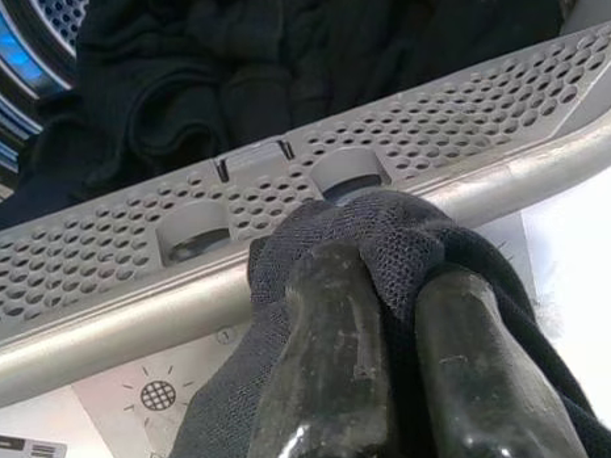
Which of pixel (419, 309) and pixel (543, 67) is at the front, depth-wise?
pixel (419, 309)
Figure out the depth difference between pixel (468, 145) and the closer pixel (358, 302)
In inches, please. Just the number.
3.7
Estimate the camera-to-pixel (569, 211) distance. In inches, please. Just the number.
6.4
